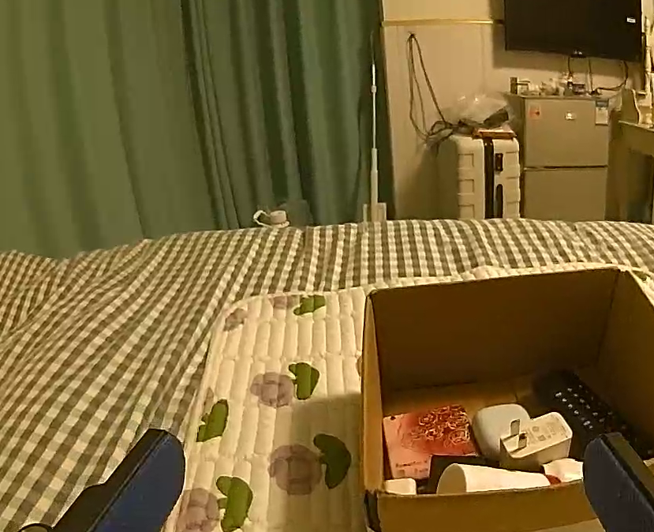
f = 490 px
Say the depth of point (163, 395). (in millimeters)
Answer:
Roughly 396 mm from the viewpoint.
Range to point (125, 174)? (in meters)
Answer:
Approximately 1.555 m.
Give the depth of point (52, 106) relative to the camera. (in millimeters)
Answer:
About 1169 mm.
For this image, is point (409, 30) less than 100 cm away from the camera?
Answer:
no
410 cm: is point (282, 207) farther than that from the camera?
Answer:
no
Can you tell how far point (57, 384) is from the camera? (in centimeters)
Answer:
37.2 cm, roughly.
